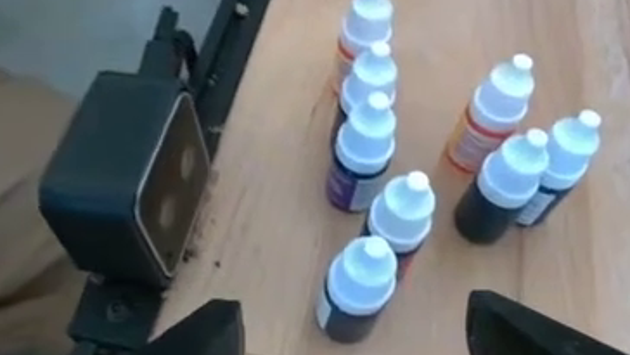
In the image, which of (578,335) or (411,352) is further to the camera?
(411,352)

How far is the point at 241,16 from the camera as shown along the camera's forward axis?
0.249m

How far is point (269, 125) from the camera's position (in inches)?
8.45

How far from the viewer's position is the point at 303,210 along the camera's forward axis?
195mm

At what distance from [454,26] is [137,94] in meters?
0.160

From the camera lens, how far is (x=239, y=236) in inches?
7.34

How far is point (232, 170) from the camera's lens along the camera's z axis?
20.1 cm

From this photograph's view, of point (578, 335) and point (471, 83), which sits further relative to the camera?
point (471, 83)

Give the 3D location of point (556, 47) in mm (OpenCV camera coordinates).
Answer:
(107, -57, 255)

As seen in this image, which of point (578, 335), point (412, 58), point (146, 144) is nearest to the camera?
point (578, 335)

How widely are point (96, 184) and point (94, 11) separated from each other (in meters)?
1.383

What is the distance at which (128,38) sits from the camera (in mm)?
1324

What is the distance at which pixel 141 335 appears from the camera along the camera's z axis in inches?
6.46

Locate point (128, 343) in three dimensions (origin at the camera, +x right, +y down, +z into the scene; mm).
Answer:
(-55, 49, 163)

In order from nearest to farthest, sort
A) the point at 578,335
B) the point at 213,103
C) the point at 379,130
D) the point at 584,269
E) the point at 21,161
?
the point at 578,335, the point at 379,130, the point at 584,269, the point at 213,103, the point at 21,161

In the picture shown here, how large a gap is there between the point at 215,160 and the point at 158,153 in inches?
2.47

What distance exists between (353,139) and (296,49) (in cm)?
8.6

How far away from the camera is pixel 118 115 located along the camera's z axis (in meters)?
0.143

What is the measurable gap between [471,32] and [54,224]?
7.65 inches

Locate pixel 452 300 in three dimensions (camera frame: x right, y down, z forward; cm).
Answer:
(4.5, 4.0, 18.1)

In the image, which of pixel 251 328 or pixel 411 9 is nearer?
pixel 251 328

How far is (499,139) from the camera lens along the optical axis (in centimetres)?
19.1

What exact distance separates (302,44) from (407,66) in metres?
0.045
